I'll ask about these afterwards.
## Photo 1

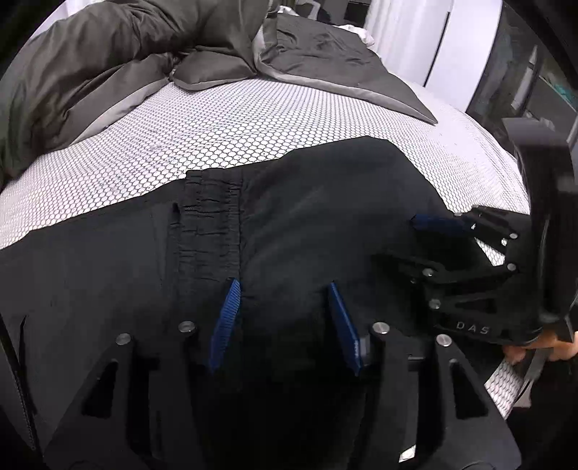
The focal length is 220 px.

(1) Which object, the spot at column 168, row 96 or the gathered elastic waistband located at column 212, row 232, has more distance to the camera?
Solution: The more distant is the spot at column 168, row 96.
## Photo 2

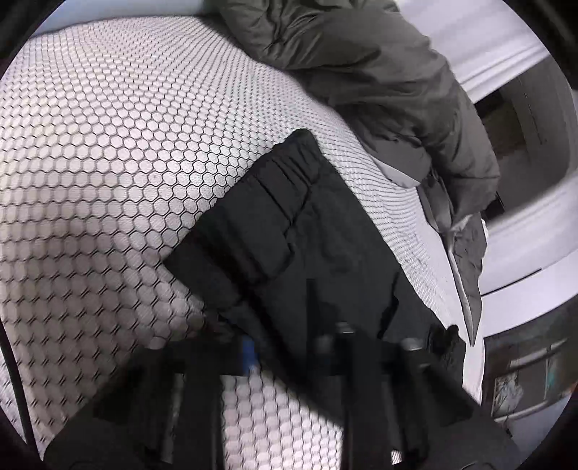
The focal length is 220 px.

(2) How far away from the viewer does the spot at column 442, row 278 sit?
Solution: Maybe 486 mm.
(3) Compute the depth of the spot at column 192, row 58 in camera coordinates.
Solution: The camera is 195 mm from the spot at column 192, row 58.
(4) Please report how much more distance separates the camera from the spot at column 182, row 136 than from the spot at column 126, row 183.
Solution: Close to 42 mm.
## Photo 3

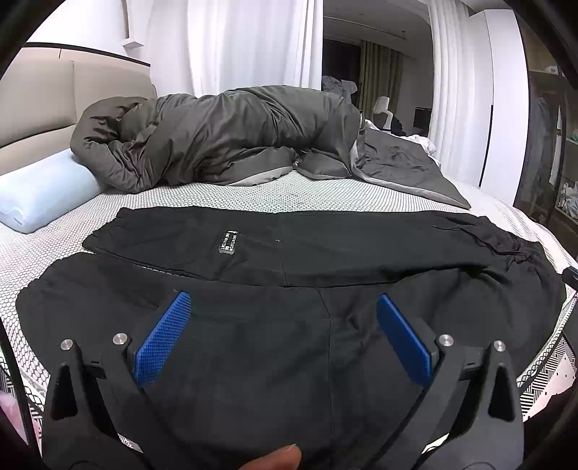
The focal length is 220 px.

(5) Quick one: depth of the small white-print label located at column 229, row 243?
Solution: Maybe 338 mm.
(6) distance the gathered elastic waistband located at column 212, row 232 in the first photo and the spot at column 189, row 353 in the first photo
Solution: Somewhere around 103 mm.
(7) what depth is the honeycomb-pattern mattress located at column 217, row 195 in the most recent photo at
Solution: I'd say 598 mm.
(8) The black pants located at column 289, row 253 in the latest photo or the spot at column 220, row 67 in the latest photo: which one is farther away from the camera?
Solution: I'd go with the spot at column 220, row 67 in the latest photo.
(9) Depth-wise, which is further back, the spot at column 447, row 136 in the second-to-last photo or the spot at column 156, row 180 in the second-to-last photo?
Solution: The spot at column 447, row 136 in the second-to-last photo is more distant.
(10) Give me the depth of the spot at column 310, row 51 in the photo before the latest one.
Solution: I'd say 288 mm.
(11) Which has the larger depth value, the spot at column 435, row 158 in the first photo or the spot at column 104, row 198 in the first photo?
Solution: The spot at column 435, row 158 in the first photo lies farther out.
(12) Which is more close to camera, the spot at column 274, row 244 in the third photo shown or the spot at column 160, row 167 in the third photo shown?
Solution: the spot at column 274, row 244 in the third photo shown
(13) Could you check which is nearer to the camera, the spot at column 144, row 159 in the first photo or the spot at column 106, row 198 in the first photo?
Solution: The closer one is the spot at column 106, row 198 in the first photo.
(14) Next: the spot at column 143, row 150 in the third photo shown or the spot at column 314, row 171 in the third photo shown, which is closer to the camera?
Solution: That would be the spot at column 143, row 150 in the third photo shown.
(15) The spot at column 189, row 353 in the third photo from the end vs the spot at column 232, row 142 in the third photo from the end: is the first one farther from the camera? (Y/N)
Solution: N
